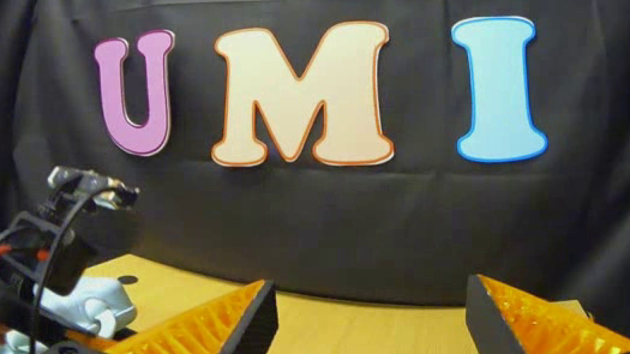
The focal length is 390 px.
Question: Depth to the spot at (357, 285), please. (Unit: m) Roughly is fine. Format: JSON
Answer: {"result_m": 0.75}

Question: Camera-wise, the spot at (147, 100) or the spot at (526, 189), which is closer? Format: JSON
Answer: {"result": "spot at (526, 189)"}

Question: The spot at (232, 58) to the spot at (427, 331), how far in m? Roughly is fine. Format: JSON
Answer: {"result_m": 0.70}

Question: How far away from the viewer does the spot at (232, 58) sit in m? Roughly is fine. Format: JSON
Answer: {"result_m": 0.72}

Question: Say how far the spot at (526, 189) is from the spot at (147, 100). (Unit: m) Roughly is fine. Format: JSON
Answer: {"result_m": 0.80}

